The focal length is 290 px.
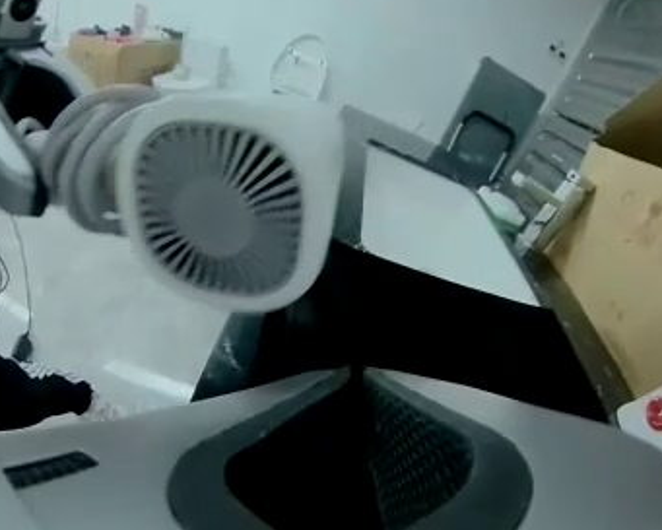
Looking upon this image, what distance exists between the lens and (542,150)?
0.883m

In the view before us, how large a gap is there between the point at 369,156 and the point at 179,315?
1019 millimetres

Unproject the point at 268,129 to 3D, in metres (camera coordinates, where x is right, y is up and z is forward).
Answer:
(-0.015, 0.032, 0.064)

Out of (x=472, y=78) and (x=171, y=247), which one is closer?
(x=171, y=247)

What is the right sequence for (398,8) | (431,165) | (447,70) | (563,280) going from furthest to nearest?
1. (447,70)
2. (398,8)
3. (431,165)
4. (563,280)

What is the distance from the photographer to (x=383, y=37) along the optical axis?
1822mm

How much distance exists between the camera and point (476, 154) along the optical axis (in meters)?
2.185

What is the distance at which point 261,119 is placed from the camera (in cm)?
6.4

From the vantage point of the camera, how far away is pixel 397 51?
6.146ft

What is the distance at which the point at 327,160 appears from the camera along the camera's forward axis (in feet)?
0.233

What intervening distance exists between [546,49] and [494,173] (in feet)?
3.930

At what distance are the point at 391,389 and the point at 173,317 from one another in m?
1.256

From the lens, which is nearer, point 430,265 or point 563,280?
point 430,265

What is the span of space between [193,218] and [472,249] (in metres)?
0.454

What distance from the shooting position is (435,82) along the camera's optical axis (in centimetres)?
198.2

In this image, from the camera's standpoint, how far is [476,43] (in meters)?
1.742

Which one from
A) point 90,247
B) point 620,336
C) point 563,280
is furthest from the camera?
point 90,247

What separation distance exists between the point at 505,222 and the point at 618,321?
0.310 metres

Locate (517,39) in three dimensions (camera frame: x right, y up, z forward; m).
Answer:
(1.474, 1.790, 1.656)

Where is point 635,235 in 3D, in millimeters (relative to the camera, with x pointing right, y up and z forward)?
(444, 29, 298)

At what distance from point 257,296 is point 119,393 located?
3.702 feet

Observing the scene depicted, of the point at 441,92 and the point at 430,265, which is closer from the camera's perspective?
the point at 430,265

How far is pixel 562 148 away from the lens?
78.2 centimetres
